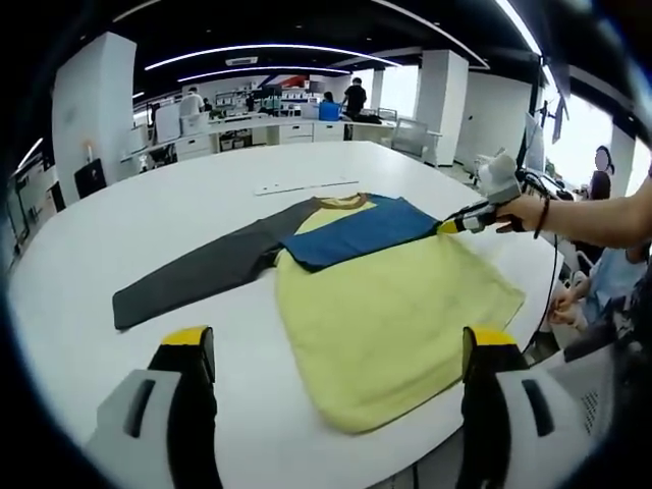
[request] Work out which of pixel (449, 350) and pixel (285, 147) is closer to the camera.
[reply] It looks like pixel (449, 350) is nearer.
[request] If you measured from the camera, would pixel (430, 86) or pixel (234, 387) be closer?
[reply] The nearer one is pixel (234, 387).
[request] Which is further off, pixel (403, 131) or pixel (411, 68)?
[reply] I think pixel (411, 68).
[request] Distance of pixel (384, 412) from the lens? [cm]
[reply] It's about 15.1 cm away.
